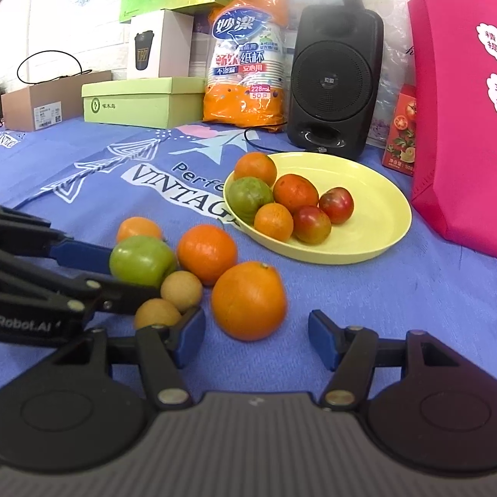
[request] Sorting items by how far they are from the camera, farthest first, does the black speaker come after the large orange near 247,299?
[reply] no
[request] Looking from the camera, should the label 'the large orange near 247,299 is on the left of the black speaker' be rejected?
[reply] no
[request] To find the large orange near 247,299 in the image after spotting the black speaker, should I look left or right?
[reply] left
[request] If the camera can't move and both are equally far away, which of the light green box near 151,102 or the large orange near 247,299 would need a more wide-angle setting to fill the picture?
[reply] the light green box
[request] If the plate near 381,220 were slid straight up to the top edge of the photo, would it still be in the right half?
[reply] yes
